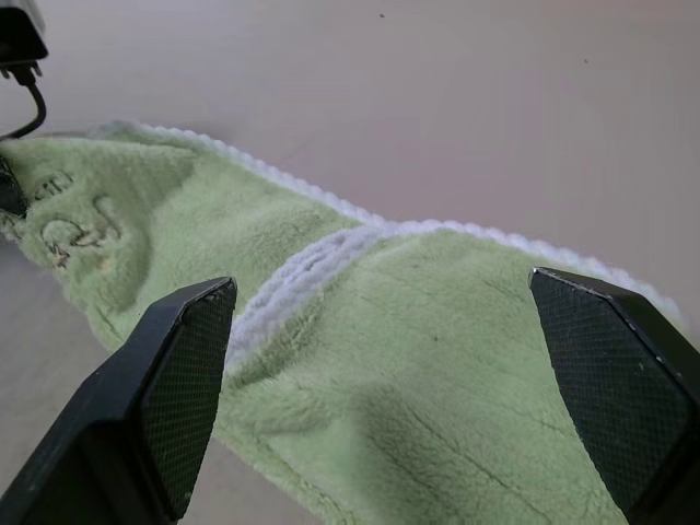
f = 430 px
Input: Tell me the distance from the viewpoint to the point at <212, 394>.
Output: 8.5 centimeters
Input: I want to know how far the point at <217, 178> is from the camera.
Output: 24.2 centimeters
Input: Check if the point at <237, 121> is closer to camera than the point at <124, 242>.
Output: no
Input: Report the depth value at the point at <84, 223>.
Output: 21.1 centimeters
